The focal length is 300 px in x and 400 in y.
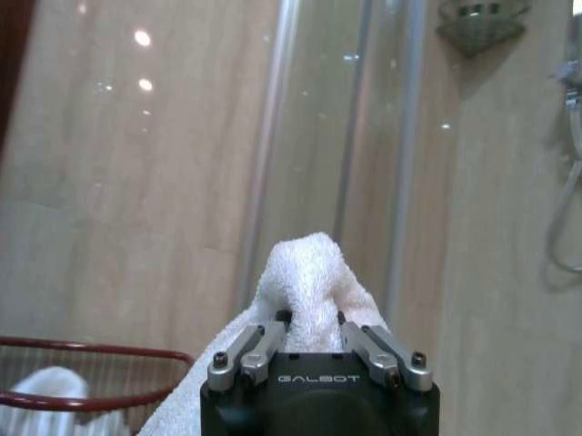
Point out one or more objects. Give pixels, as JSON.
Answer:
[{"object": "towel", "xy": [308, 277]}, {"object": "hamper", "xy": [86, 376]}]

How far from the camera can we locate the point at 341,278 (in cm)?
22.5
